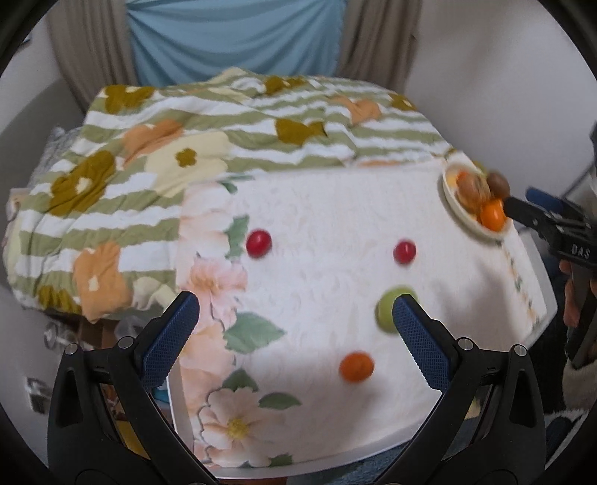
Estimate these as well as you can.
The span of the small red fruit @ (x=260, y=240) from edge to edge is 0.03 m.
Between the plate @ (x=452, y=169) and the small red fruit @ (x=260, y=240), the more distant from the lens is the plate.
